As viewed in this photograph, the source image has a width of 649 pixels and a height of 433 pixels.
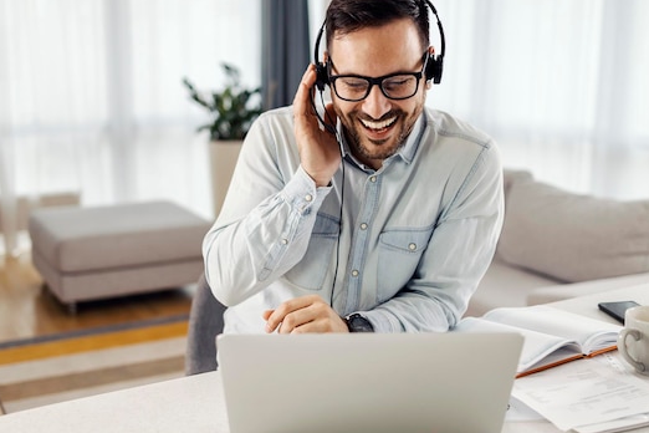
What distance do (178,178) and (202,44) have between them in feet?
3.04

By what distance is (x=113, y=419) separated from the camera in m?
1.16

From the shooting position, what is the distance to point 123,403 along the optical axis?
1214 mm

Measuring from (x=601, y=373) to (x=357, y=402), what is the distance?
0.47 meters

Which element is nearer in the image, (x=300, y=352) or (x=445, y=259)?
(x=300, y=352)

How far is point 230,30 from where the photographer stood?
5668 millimetres

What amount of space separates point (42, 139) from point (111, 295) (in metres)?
1.69

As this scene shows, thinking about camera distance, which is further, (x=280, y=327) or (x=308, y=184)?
(x=308, y=184)

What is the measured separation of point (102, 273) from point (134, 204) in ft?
2.46

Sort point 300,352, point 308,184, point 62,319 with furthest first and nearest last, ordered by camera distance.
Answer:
point 62,319 > point 308,184 > point 300,352

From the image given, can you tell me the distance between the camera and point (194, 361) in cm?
173

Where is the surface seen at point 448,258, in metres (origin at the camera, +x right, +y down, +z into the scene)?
(0.24, 0.08, 1.66)

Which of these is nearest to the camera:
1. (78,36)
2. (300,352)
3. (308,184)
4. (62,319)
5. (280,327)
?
(300,352)

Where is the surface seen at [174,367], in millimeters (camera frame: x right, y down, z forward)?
(-593, 598, 3325)

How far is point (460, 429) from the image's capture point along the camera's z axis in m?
1.10

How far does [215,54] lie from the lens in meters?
5.64

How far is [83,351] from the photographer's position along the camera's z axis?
137 inches

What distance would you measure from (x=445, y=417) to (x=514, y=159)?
4.43 m

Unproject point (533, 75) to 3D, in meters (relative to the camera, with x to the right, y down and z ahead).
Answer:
(1.26, -0.85, 5.08)

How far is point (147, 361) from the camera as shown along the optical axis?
338 cm

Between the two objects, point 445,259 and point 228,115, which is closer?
point 445,259

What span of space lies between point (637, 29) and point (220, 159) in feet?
8.25

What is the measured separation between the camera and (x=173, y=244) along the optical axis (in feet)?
13.2
